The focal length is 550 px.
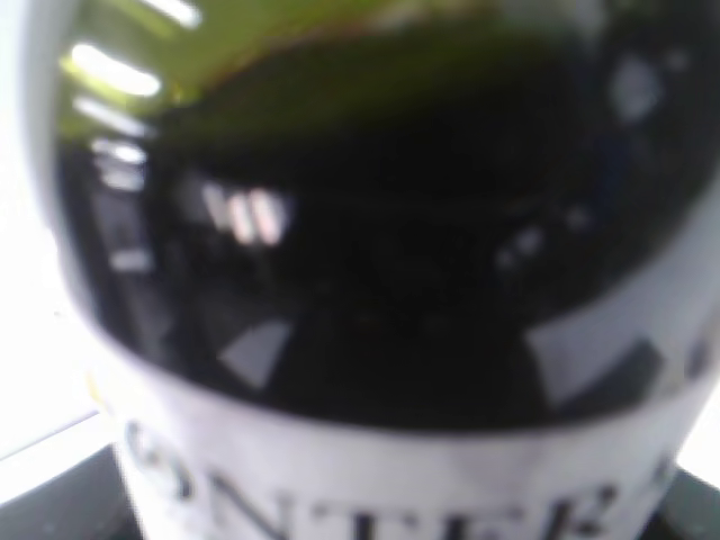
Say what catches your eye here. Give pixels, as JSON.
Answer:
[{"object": "bottle", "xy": [383, 282]}]

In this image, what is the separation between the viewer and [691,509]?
0.219 feet

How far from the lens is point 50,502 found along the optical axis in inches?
2.70

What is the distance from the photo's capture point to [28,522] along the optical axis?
2.48 inches

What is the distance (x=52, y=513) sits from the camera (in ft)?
0.215
